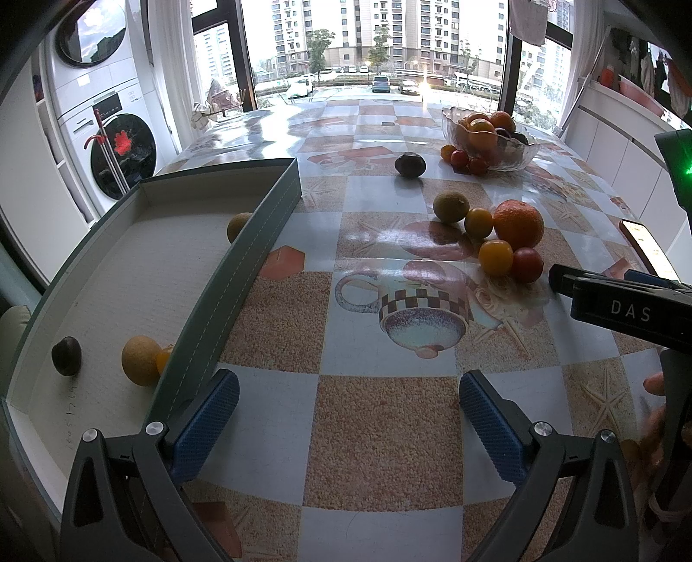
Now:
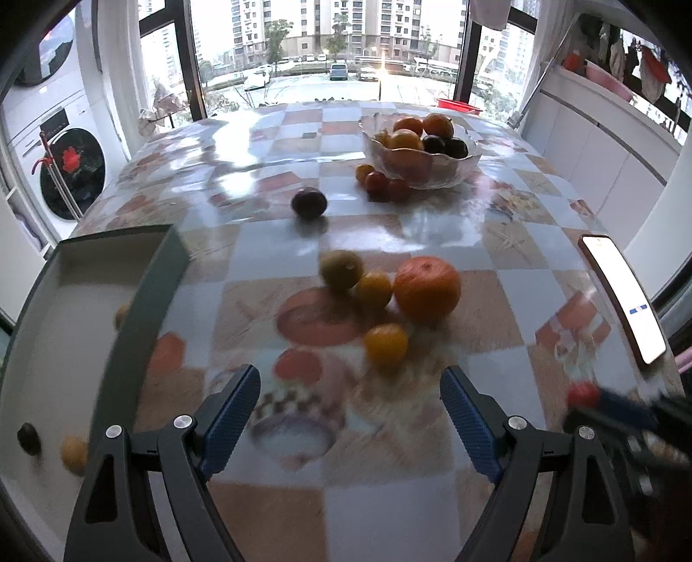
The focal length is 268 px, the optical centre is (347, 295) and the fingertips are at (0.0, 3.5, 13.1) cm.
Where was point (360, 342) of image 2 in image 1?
[472, 259]
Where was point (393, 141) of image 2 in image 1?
[473, 127]
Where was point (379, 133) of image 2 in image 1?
[461, 120]
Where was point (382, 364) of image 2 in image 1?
[493, 274]
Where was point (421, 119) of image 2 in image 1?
[488, 115]
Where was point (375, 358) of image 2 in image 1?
[489, 266]
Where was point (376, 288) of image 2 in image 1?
[483, 219]
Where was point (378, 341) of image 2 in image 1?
[494, 247]
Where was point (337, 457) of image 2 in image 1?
[467, 346]
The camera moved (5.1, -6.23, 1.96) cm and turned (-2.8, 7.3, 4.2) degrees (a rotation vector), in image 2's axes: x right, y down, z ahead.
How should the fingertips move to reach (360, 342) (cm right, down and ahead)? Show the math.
Match in image 1: (472, 259)
Lens distortion: small
Without the rotation = (472, 259) rotated by (2.8, -7.3, -4.2) degrees = (430, 240)
Shift in y = 240 - 342 = -102 px
Pixels from centre = 240 - 295 = -55 px
Depth = (focal length × move down - pixels from centre × move ahead) / shift = (268 × (-6.23) - (-55) × 1.96) / (-102) = (-1669.64 - (-107.8)) / (-102) = -1561.84 / (-102) = 15.3 cm
Right of the camera = (x - centre x) × depth / focal length = (360 - 347) × 15.3 / 268 = 0.7 cm
Down from the camera = (y - centre y) × depth / focal length = (342 - 295) × 15.3 / 268 = 2.7 cm
From the fingertips = (right, down, depth) - fingertips = (0.7, 2.7, 15.3) - (0.0, 3.5, 13.1) = (0.7, -0.8, 2.2) cm
If I closed now, would that point be between the fingertips? no
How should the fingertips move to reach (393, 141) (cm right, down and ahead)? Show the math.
Match in image 1: (473, 127)
Lens distortion: too large to triangulate
Depth by eye ≈ 20.2 cm
Right of the camera ≈ 4.0 cm
Down from the camera ≈ -13.4 cm
From the fingertips = (right, down, depth) - fingertips = (4.0, -13.4, 20.2) - (0.0, 3.5, 13.1) = (4.0, -16.9, 7.1) cm
If I closed now, would that point be between the fingertips? no
